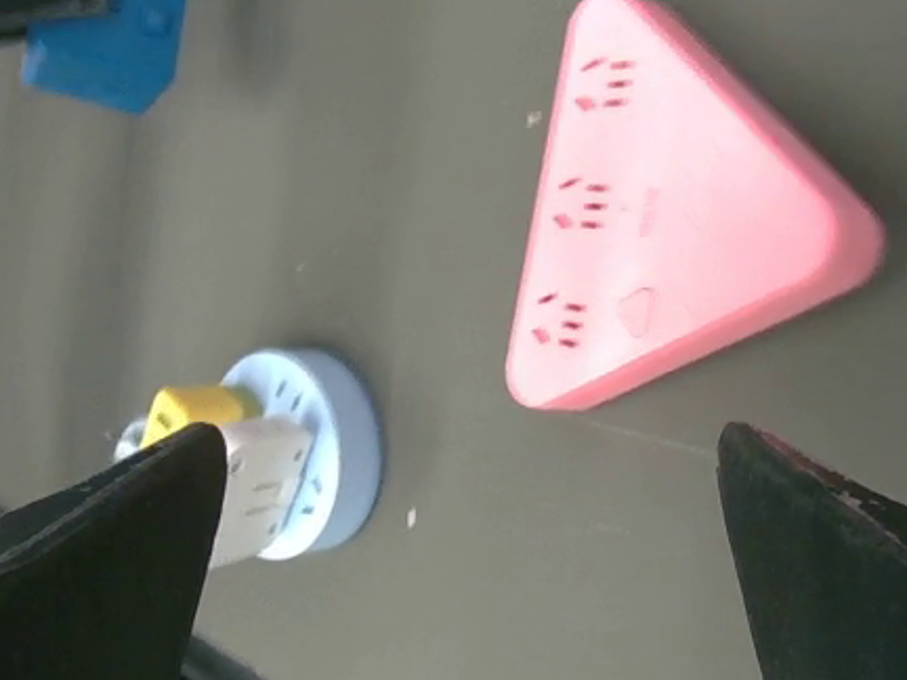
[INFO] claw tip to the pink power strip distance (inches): 5
